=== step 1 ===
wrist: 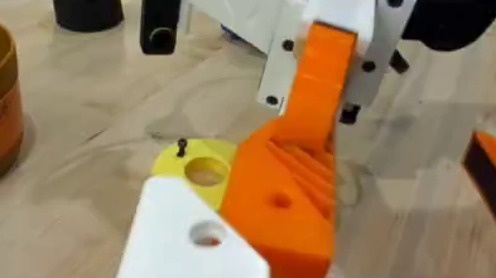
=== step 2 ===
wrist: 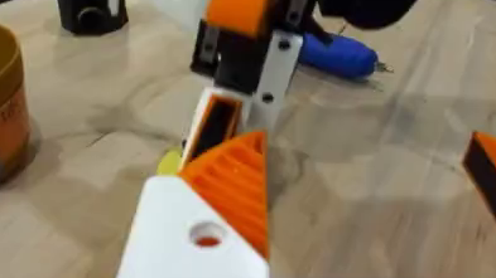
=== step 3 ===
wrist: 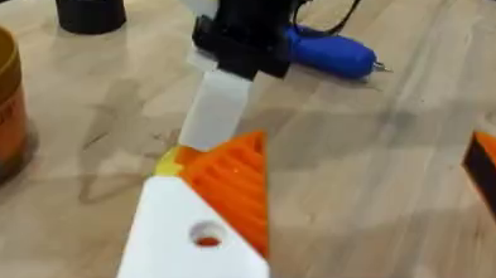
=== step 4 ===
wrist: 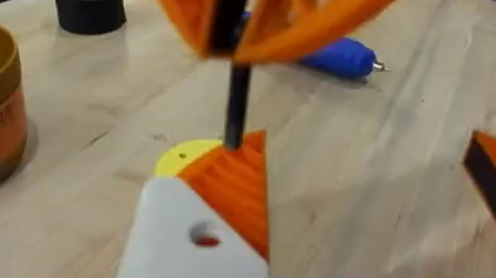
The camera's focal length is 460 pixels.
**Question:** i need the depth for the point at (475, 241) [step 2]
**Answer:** 14.8 inches

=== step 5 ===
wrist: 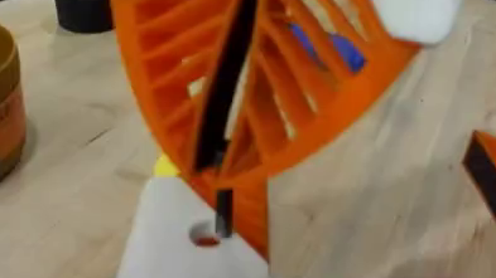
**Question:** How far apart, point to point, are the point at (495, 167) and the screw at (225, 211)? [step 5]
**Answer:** 4.6 inches

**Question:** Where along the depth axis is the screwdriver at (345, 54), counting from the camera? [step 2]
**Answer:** 21.5 inches

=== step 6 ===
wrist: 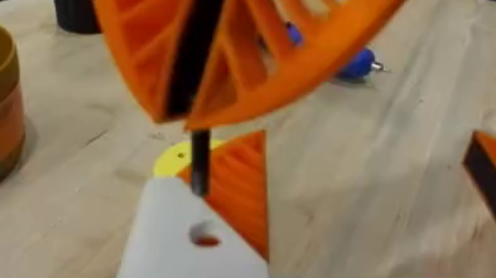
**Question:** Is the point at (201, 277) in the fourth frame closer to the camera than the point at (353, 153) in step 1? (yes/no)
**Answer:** Yes

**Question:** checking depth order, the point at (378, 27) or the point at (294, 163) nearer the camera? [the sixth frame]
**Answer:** The point at (378, 27)

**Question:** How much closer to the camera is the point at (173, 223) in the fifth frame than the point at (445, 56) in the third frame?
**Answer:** 20.5 inches

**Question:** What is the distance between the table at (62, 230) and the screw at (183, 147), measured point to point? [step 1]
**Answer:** 4.5 inches

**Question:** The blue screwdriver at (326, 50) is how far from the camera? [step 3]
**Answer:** 21.8 inches

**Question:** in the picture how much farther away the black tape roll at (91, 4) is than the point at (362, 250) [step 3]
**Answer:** 8.4 inches

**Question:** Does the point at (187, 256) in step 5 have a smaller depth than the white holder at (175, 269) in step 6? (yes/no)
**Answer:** No

